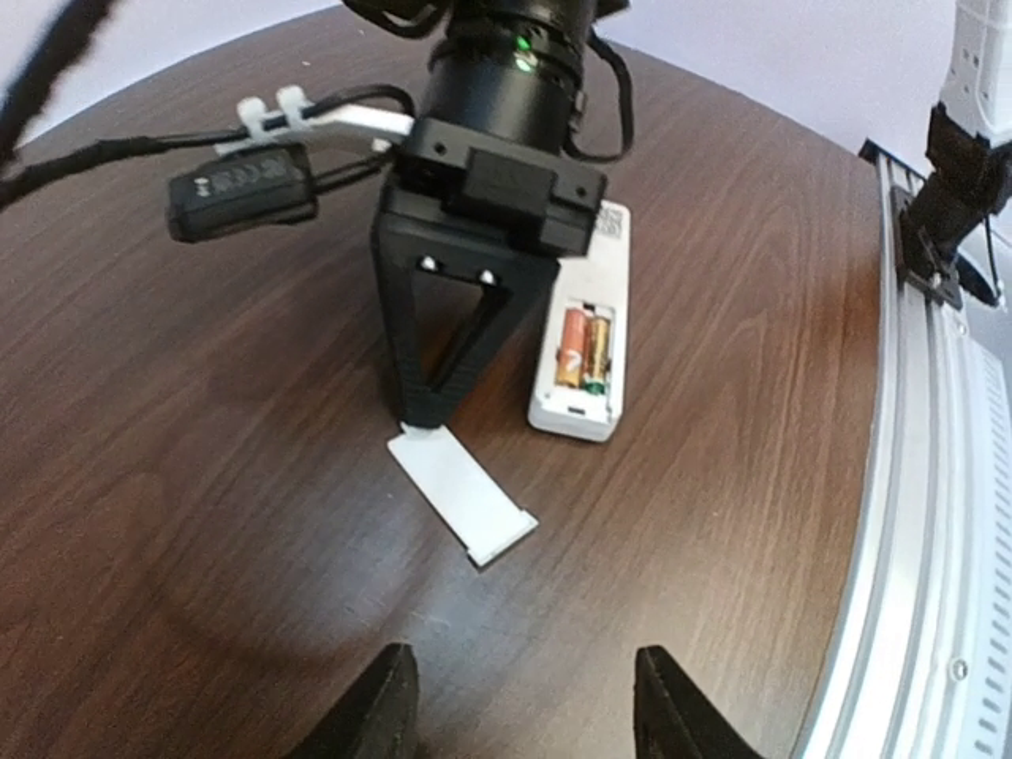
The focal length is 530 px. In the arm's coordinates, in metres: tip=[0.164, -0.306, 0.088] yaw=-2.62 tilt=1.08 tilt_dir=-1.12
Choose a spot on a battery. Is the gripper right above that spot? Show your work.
Battery: at (574, 332)
Going straight down, the gripper lands at: (490, 700)
Offset right in the picture ≈ 0.028 m
Offset up in the picture ≈ 0.145 m
Picture right, in the arm's axes = (cos(yaw), sin(yaw)) = (cos(-2.62), sin(-2.62)) = (-0.867, -0.498)
Picture up, in the arm's axes = (-sin(yaw), cos(yaw)) = (0.498, -0.867)
Move = offset right × picture right + offset up × picture up = 0.028 × (-0.867, -0.498) + 0.145 × (0.498, -0.867) = (0.048, -0.140) m
New position = tip + move = (0.164, -0.306) + (0.048, -0.140) = (0.212, -0.446) m
Length of the move = √(0.048² + (-0.140)²) = 0.148 m
Lined up (within 0.02 m)? 0.148 ≥ 0.02, so no
